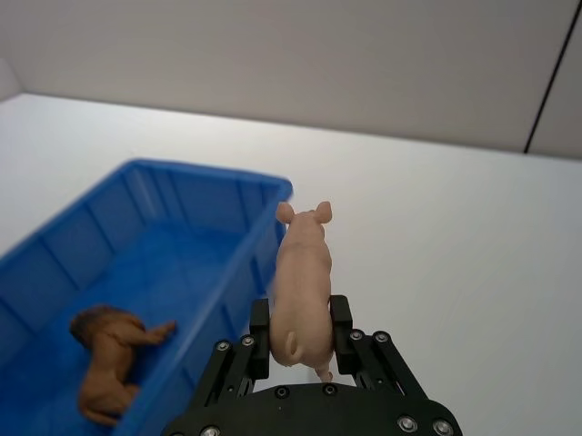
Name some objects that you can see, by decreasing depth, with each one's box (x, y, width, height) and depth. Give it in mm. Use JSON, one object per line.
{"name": "blue plastic bin", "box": [0, 160, 292, 276], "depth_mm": 353}
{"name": "brown toy lion", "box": [70, 305, 106, 121], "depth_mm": 244}

